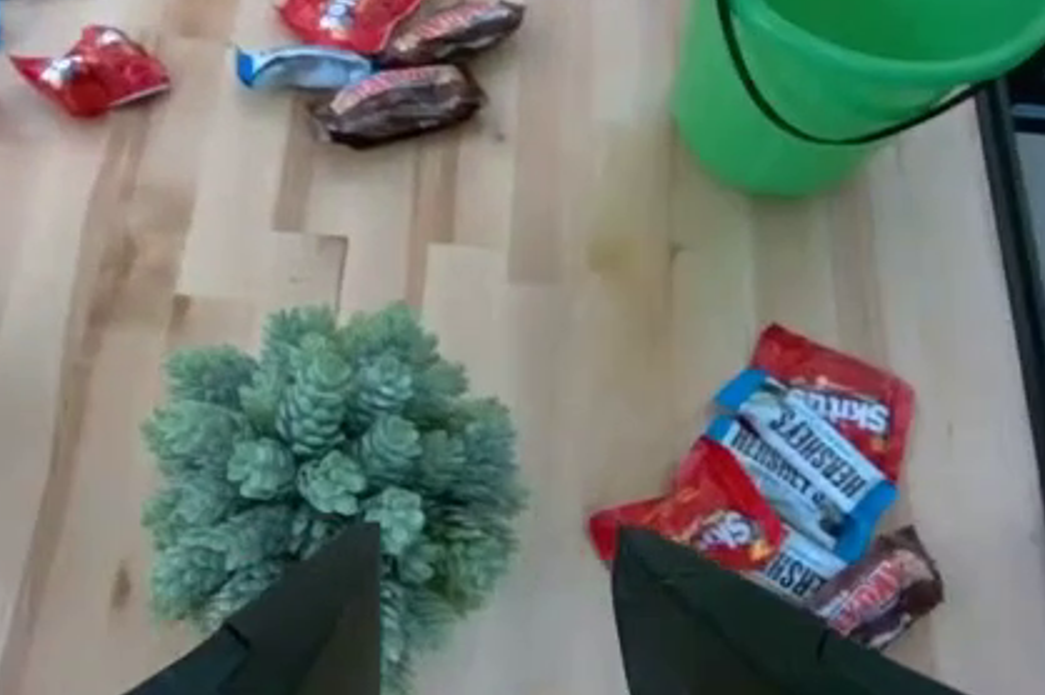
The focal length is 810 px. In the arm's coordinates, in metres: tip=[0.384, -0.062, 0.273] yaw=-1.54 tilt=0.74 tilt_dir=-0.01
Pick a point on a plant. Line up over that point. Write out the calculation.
Plant: pixel (316, 436)
Where the gripper would land: (431, 692)
Offset right in the picture ≈ -0.042 m
Offset up in the picture ≈ 0.071 m
Picture right, in the arm's axes = (cos(yaw), sin(yaw)) = (cos(-1.54), sin(-1.54)) = (0.031, -1.000)
Picture up, in the arm's axes = (-sin(yaw), cos(yaw)) = (1.000, 0.031)
Move = offset right × picture right + offset up × picture up = -0.042 × (0.031, -1.000) + 0.071 × (1.000, 0.031) = (0.070, 0.044) m
New position = tip + move = (0.384, -0.062) + (0.070, 0.044) = (0.454, -0.018) m
Length of the move = √(0.070² + 0.044²) = 0.083 m
Already lined up (within 0.02 m)? 0.083 ≥ 0.02, so no
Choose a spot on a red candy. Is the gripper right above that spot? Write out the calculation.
Red candy: pixel (856, 393)
Where the gripper would land: (431, 692)
Offset right in the picture ≈ 0.216 m
Offset up in the picture ≈ 0.142 m
Picture right, in the arm's axes = (cos(yaw), sin(yaw)) = (cos(-1.54), sin(-1.54)) = (0.031, -1.000)
Picture up, in the arm's axes = (-sin(yaw), cos(yaw)) = (1.000, 0.031)
Move = offset right × picture right + offset up × picture up = 0.216 × (0.031, -1.000) + 0.142 × (1.000, 0.031) = (0.149, -0.212) m
New position = tip + move = (0.384, -0.062) + (0.149, -0.212) = (0.533, -0.274) m
Length of the move = √(0.149² + (-0.212)²) = 0.259 m
Lined up (within 0.02 m)? 0.259 ≥ 0.02, so no
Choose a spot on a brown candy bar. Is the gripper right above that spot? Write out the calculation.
Brown candy bar: pixel (396, 106)
Where the gripper would land: (431, 692)
Offset right in the picture ≈ -0.019 m
Offset up in the picture ≈ 0.308 m
Picture right, in the arm's axes = (cos(yaw), sin(yaw)) = (cos(-1.54), sin(-1.54)) = (0.031, -1.000)
Picture up, in the arm's axes = (-sin(yaw), cos(yaw)) = (1.000, 0.031)
Move = offset right × picture right + offset up × picture up = -0.019 × (0.031, -1.000) + 0.308 × (1.000, 0.031) = (0.307, 0.029) m
New position = tip + move = (0.384, -0.062) + (0.307, 0.029) = (0.691, -0.033) m
Length of the move = √(0.307² + 0.029²) = 0.308 m
Lined up (within 0.02 m)? 0.308 ≥ 0.02, so no
